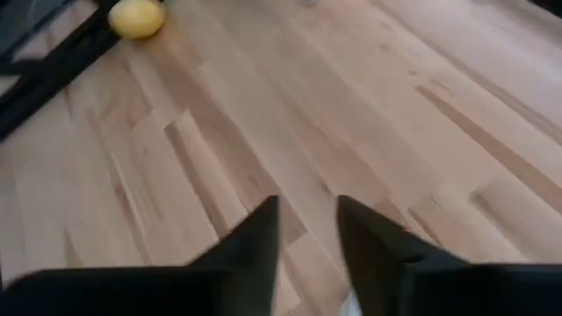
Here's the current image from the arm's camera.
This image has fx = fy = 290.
**Can you tell if pixel (x=88, y=96) is closer to the camera than pixel (x=221, y=95)? (yes/no)**
no

**Depth reading at pixel (x=331, y=63)? A rough figure will do.**
approx. 338 millimetres

**I need to know which is nearer the camera, pixel (x=468, y=214) or pixel (x=221, y=39).**
pixel (x=468, y=214)

**depth of pixel (x=147, y=187)
A rough figure will do.**
approx. 370 millimetres

